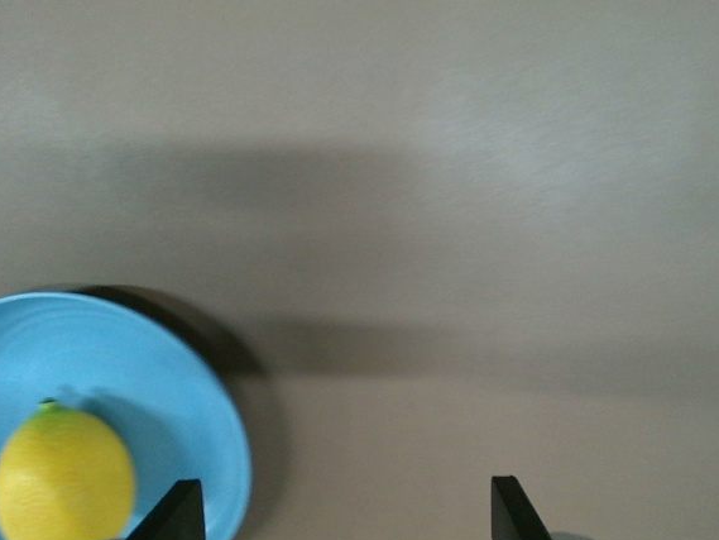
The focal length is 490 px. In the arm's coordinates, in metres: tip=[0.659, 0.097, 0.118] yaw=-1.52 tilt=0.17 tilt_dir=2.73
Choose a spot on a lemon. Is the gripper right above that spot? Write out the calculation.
Lemon: pixel (62, 483)
Going straight down, the gripper lands at: (375, 351)
Error right in the picture ≈ -0.157 m
Error up in the picture ≈ -0.052 m
Picture right, in the arm's axes = (cos(yaw), sin(yaw)) = (cos(-1.52), sin(-1.52)) = (0.051, -0.999)
Picture up, in the arm's axes = (-sin(yaw), cos(yaw)) = (0.999, 0.051)
Move = error right * picture right + error up * picture up = -0.157 * (0.051, -0.999) + (-0.052) * (0.999, 0.051) = (-0.060, 0.154) m
Goal = tip + move = (0.659, 0.097) + (-0.060, 0.154) = (0.599, 0.251) m
Distance to move = sqrt((-0.060)^2 + 0.154^2) = 0.165 m
Lined up (within 0.02 m)? 0.165 >= 0.02, so no
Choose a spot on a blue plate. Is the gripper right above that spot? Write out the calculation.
Blue plate: pixel (81, 350)
Going straight down, the gripper lands at: (375, 351)
Error right in the picture ≈ -0.170 m
Error up in the picture ≈ 0.003 m
Picture right, in the arm's axes = (cos(yaw), sin(yaw)) = (cos(-1.52), sin(-1.52)) = (0.051, -0.999)
Picture up, in the arm's axes = (-sin(yaw), cos(yaw)) = (0.999, 0.051)
Move = error right * picture right + error up * picture up = -0.170 * (0.051, -0.999) + 0.003 * (0.999, 0.051) = (-0.006, 0.170) m
Goal = tip + move = (0.659, 0.097) + (-0.006, 0.170) = (0.653, 0.267) m
Distance to move = sqrt((-0.006)^2 + 0.170^2) = 0.170 m
Lined up (within 0.02 m)? 0.170 >= 0.02, so no
